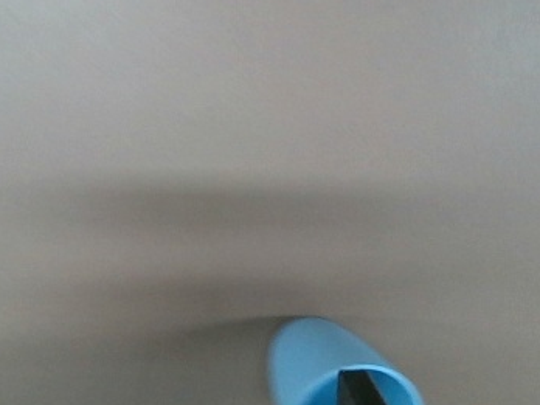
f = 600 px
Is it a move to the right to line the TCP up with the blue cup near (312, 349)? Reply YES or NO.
YES

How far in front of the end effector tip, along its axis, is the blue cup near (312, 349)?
20 cm

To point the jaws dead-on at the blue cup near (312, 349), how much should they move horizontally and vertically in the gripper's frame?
8 cm right and 7 cm down

